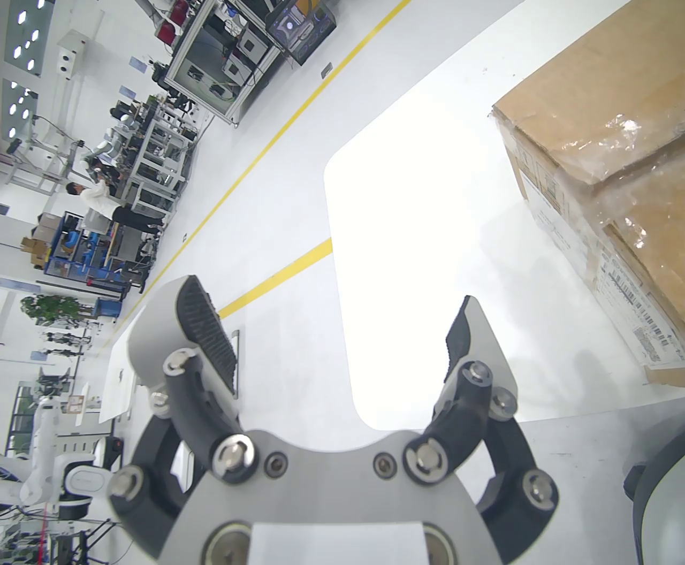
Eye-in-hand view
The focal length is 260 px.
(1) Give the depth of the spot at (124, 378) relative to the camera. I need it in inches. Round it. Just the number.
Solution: 56
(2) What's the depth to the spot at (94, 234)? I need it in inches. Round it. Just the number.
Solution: 185
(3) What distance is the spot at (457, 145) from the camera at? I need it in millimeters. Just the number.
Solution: 399
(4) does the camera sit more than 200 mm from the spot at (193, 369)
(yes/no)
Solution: No
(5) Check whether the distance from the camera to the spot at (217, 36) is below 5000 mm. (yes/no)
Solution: Yes
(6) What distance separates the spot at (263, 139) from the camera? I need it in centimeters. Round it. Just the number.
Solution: 249
